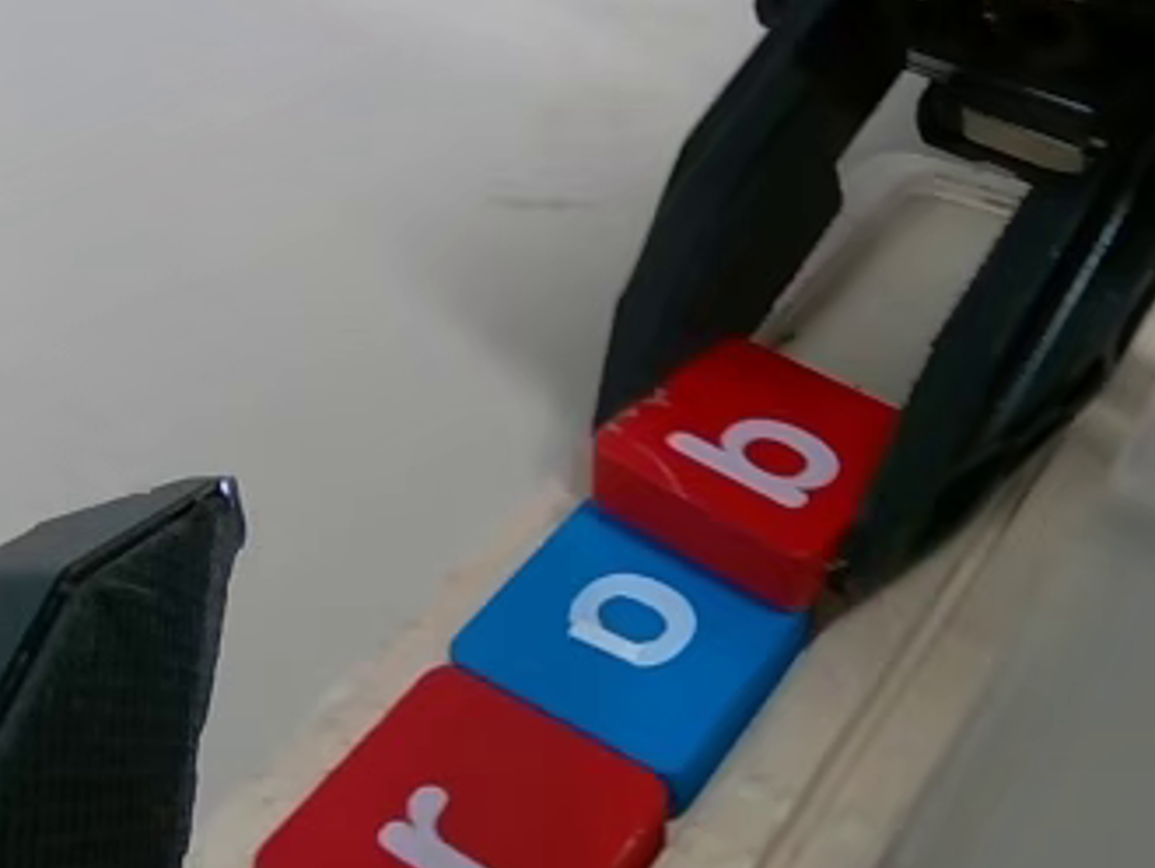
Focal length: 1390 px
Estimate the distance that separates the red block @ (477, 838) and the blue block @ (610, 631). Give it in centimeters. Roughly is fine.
Roughly 3 centimeters

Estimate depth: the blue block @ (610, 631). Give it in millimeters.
Roughly 153 millimeters

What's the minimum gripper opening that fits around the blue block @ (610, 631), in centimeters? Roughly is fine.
Roughly 3 centimeters

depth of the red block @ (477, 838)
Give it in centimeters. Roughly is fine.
Roughly 13 centimeters

